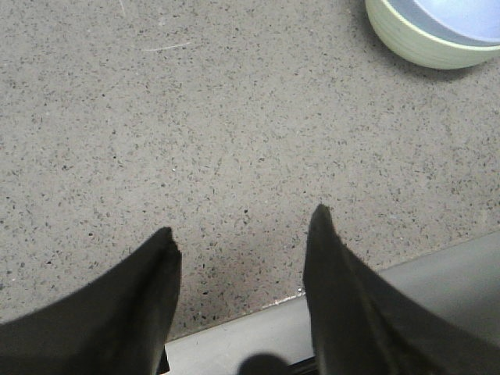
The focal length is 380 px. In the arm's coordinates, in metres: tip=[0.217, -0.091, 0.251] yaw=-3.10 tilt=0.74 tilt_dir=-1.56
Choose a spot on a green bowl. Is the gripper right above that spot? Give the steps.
Green bowl: at (419, 47)
Spot straight below the gripper: (235, 305)
Error right in the picture ≈ 0.126 m
Error up in the picture ≈ 0.180 m
Picture right, in the arm's axes = (cos(yaw), sin(yaw)) = (cos(-3.10), sin(-3.10)) = (-0.999, -0.042)
Picture up, in the arm's axes = (-sin(yaw), cos(yaw)) = (0.042, -0.999)
Move = error right × picture right + error up × picture up = 0.126 × (-0.999, -0.042) + 0.180 × (0.042, -0.999) = (-0.118, -0.185) m
Goal = tip + move = (0.217, -0.091) + (-0.118, -0.185) = (0.099, -0.276) m
Length of the move = √((-0.118)² + (-0.185)²) = 0.219 m
Lined up (within 0.02 m)? 0.219 ≥ 0.02, so no
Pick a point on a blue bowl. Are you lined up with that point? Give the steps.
Blue bowl: at (469, 23)
Spot straight below the gripper: (235, 305)
Error right in the picture ≈ 0.191 m
Error up in the picture ≈ 0.234 m
Picture right, in the arm's axes = (cos(yaw), sin(yaw)) = (cos(-3.10), sin(-3.10)) = (-0.999, -0.042)
Picture up, in the arm's axes = (-sin(yaw), cos(yaw)) = (0.042, -0.999)
Move = error right × picture right + error up × picture up = 0.191 × (-0.999, -0.042) + 0.234 × (0.042, -0.999) = (-0.181, -0.242) m
Goal = tip + move = (0.217, -0.091) + (-0.181, -0.242) = (0.036, -0.333) m
Length of the move = √((-0.181)² + (-0.242)²) = 0.302 m
Lined up (within 0.02 m)? 0.302 ≥ 0.02, so no
